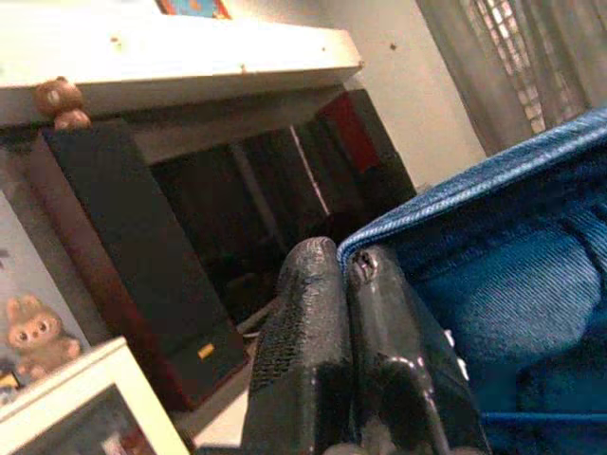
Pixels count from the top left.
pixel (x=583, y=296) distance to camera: 0.093 m
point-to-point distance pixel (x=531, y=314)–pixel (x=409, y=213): 0.043 m
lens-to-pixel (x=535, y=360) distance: 0.100 m
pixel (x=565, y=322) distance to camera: 0.095 m
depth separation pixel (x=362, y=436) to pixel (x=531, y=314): 0.036 m
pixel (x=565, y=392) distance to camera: 0.103 m
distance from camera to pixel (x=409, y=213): 0.086 m
